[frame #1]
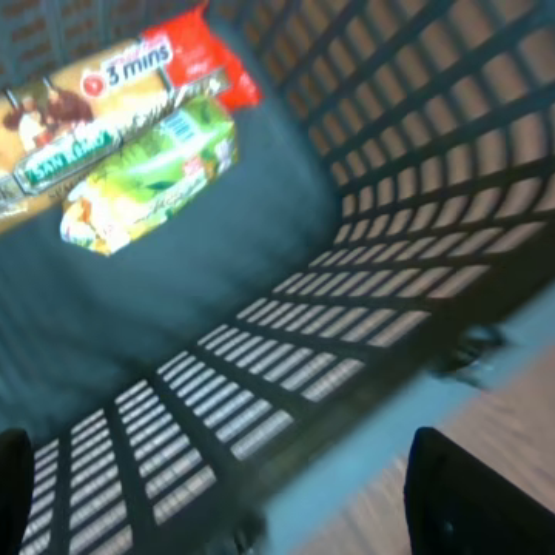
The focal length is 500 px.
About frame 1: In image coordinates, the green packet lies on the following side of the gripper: left.
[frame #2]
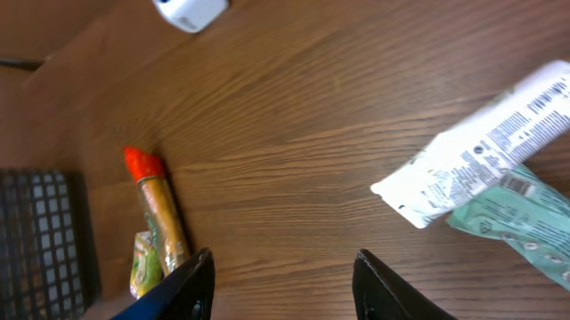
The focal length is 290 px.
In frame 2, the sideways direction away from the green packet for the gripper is left.
